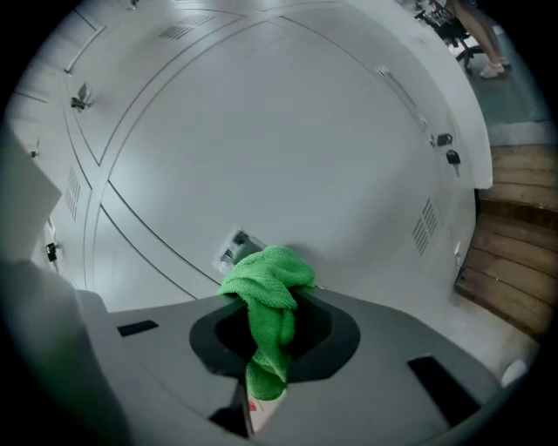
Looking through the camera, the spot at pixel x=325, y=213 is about 111 mm away.
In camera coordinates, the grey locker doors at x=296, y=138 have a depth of 97 mm.
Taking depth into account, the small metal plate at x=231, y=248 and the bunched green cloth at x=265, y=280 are 40 mm apart.
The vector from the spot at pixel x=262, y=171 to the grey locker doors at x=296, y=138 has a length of 39 mm.
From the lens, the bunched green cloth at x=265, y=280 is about 86 mm away.
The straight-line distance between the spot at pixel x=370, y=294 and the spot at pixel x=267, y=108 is 234 mm.
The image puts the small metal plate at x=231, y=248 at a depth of 105 mm.
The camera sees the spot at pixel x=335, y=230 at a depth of 115 mm.
